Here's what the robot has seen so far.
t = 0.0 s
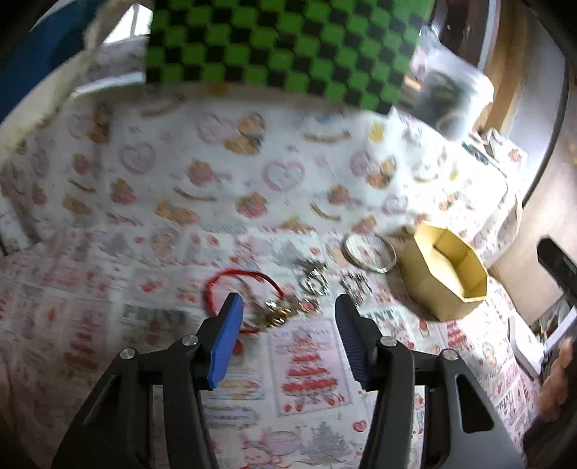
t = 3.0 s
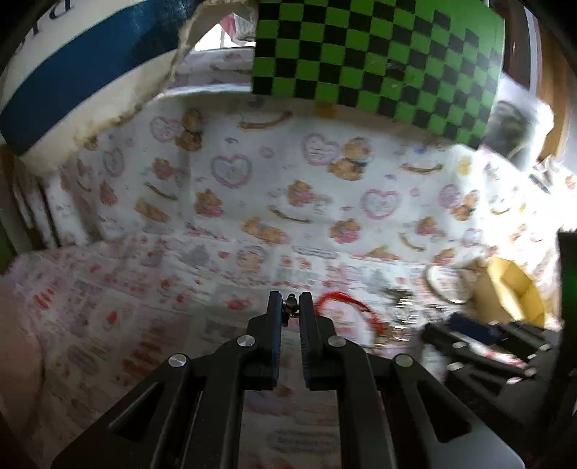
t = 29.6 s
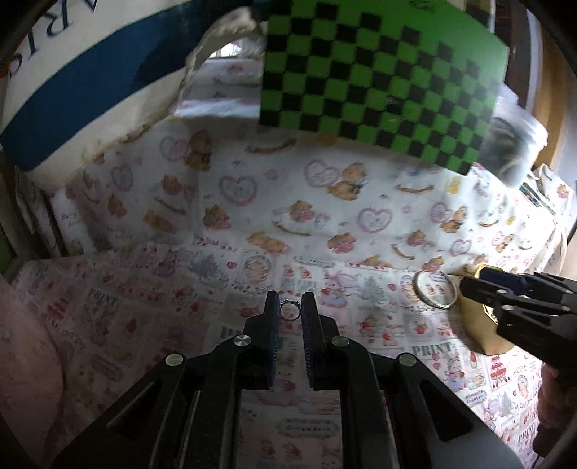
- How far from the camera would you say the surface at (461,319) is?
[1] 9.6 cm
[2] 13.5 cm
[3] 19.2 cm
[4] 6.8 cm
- 3
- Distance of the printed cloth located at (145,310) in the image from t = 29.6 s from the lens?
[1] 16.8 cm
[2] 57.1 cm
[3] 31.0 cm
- 1
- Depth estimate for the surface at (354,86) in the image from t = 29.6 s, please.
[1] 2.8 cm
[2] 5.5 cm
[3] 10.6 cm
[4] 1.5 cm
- 3
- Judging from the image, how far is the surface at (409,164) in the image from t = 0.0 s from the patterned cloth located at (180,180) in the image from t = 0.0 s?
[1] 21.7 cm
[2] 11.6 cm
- 1
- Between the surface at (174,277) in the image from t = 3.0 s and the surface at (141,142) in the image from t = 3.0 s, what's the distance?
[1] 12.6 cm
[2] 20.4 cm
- 1
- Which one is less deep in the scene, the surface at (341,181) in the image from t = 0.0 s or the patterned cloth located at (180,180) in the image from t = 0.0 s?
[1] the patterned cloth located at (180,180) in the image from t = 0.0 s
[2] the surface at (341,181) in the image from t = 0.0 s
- 1
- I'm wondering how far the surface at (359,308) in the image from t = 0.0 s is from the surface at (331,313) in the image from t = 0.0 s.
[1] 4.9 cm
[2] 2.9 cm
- 2
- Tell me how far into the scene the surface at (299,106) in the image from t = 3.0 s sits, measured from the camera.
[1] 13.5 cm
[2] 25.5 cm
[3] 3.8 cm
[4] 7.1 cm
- 1
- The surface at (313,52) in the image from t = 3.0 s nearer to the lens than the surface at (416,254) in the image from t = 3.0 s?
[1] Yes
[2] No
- 1
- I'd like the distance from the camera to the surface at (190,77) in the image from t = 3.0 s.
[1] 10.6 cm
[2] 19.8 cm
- 2
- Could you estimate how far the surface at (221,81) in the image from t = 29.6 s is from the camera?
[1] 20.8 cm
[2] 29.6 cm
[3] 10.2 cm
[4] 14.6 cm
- 1
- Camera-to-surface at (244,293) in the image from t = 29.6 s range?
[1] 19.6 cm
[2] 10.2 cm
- 1
